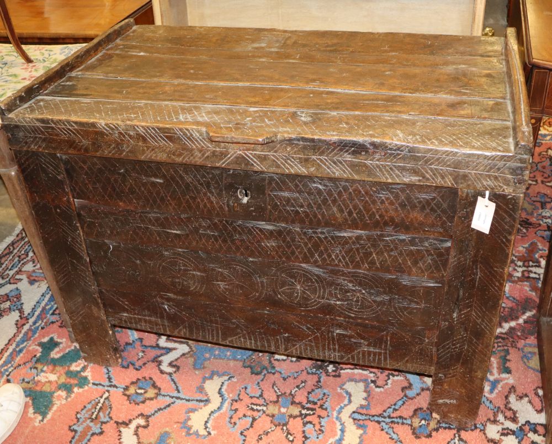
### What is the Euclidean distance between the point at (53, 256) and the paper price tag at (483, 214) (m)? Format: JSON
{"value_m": 1.02}

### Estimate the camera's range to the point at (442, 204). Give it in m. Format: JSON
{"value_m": 1.89}

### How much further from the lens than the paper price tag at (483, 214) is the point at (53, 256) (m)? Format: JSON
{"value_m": 0.37}

